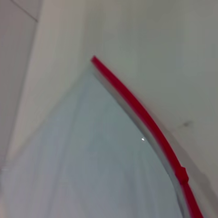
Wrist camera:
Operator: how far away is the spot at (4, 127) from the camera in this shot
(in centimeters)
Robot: 41.2 centimeters
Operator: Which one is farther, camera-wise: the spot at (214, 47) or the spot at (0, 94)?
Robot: the spot at (0, 94)
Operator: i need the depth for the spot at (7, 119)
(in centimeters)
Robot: 41.7 centimeters
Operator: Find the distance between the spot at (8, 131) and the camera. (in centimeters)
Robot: 41.6 centimeters
